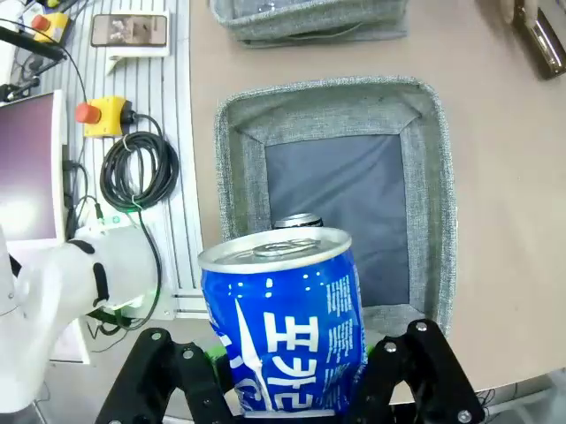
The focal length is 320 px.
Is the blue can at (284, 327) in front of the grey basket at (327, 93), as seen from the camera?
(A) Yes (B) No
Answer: A
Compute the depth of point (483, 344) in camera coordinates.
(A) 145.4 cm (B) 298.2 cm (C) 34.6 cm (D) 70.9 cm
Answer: C
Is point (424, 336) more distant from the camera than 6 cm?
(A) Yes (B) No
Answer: A
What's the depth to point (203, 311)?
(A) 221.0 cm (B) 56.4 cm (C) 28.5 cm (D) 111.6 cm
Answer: B
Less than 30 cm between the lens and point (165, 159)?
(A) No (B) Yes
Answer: A
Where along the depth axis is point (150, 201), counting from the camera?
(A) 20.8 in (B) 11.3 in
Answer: A
